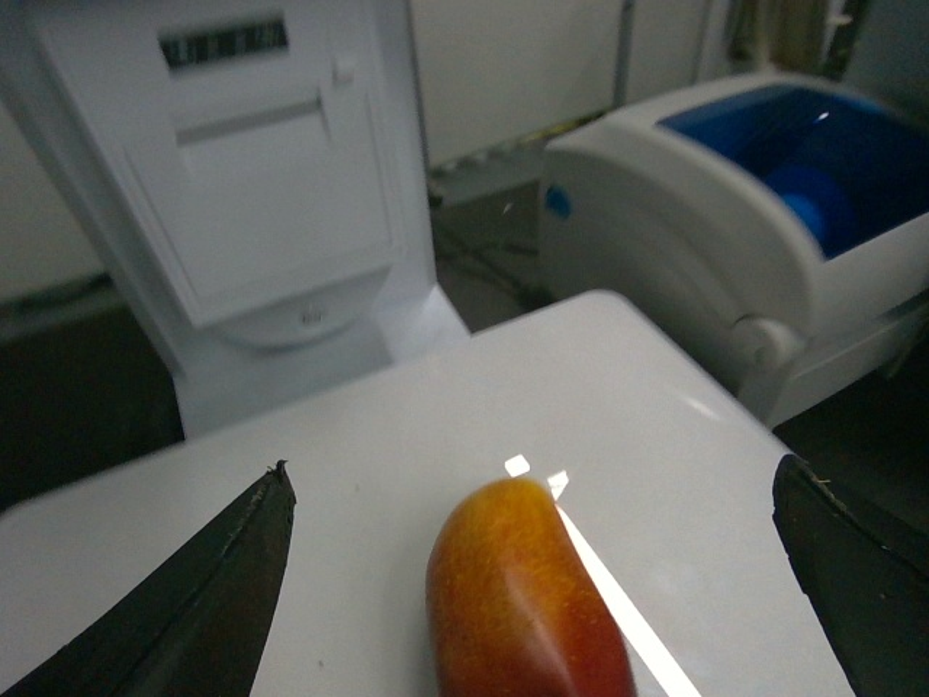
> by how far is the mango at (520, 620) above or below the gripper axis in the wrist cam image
Down by 8.2 centimeters.
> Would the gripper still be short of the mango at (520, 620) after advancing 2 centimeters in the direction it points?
Yep.
